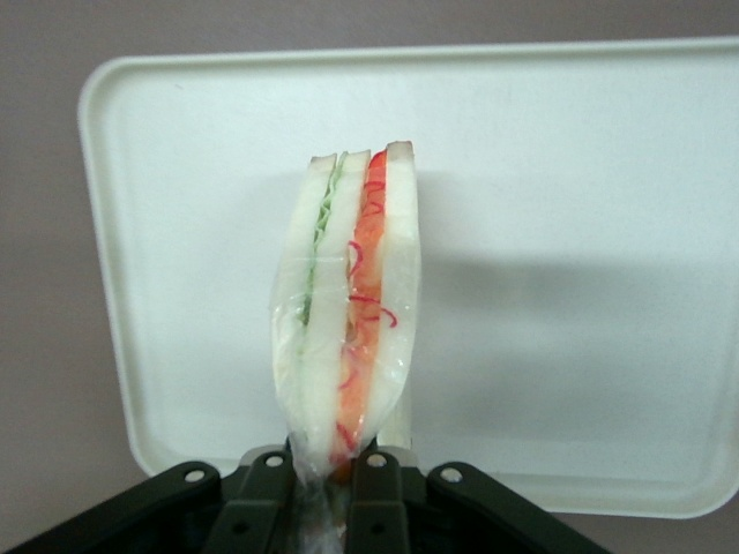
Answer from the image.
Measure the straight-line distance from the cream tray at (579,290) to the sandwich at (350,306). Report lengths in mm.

The distance is about 165 millimeters.

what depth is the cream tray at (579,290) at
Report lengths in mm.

It's roughly 254 millimeters from the lens.

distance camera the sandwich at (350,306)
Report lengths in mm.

That's 145 millimeters.

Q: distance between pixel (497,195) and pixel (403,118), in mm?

Roughly 66 millimeters in a straight line.

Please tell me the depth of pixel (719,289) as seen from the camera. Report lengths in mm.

Pixel (719,289) sits about 247 millimeters away.

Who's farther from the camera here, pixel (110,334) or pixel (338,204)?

Pixel (110,334), I'd say.

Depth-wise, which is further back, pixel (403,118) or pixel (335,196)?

The farther one is pixel (403,118).

